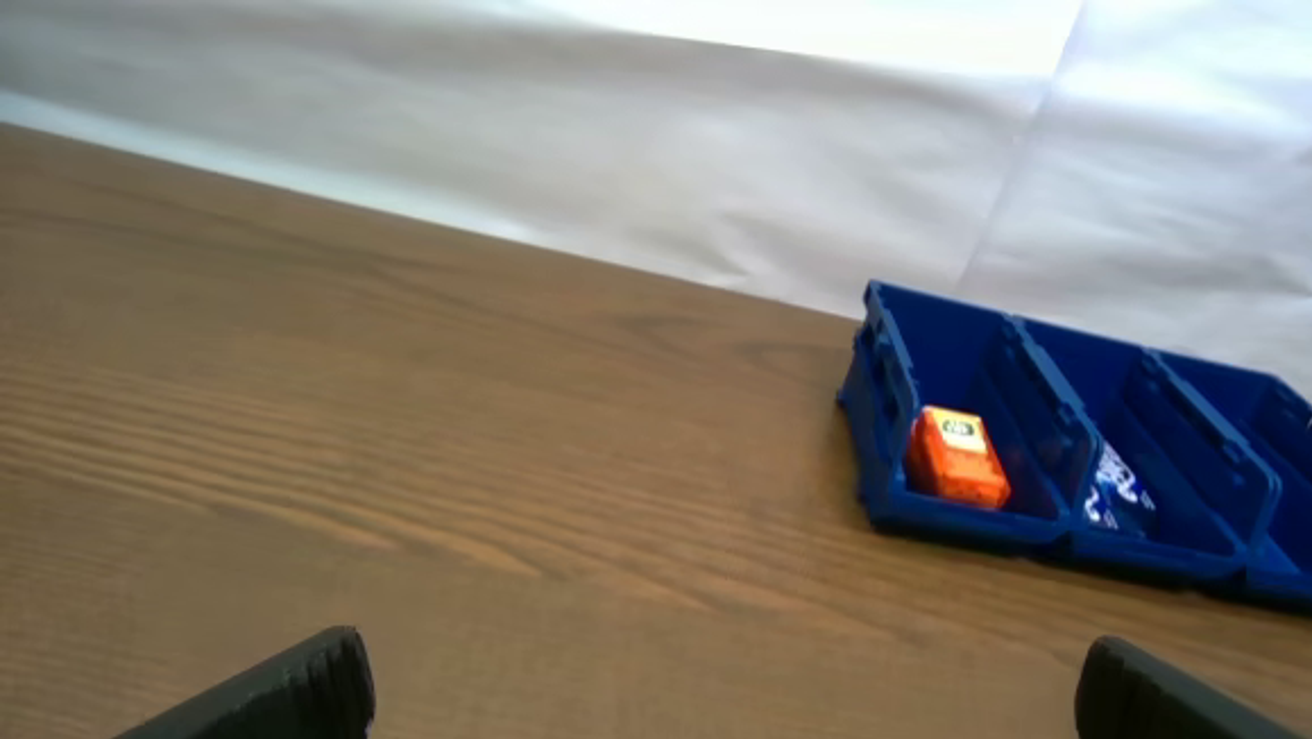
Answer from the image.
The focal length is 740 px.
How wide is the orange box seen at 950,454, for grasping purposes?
approx. 1.8 inches
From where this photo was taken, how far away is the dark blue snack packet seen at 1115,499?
approx. 16.4 inches
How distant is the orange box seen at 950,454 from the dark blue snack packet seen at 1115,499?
approx. 4.4 inches
